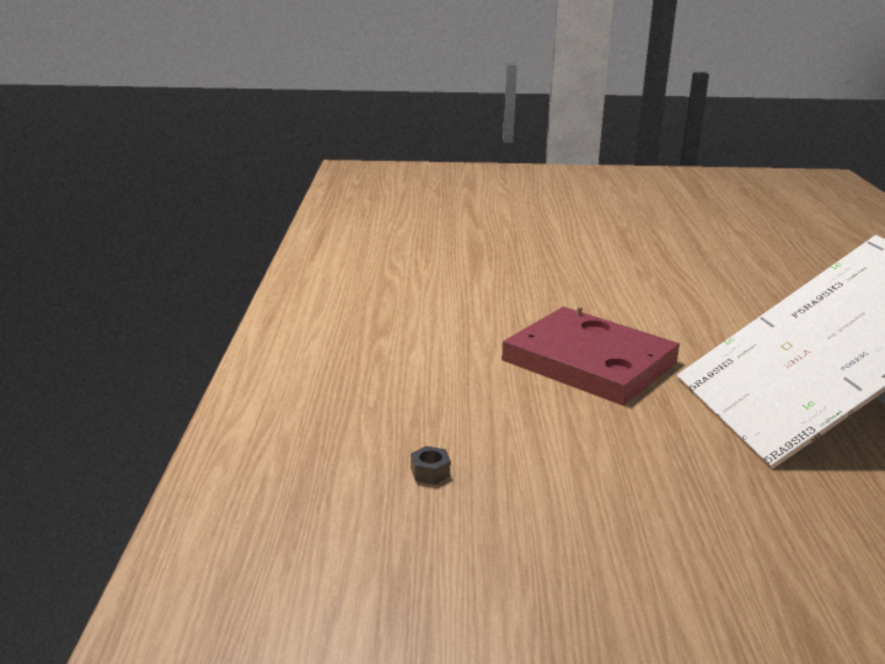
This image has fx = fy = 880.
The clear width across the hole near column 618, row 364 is 2.3cm.
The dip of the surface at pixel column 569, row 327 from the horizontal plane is 0 deg.
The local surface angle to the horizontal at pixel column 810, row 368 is 34 deg.
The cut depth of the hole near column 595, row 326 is 0.6cm.
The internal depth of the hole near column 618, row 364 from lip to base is 0.7cm.
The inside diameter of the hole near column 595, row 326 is 2.7cm.
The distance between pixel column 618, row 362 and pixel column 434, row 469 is 22.1cm.
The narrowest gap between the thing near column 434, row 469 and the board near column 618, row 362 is 15.9cm.
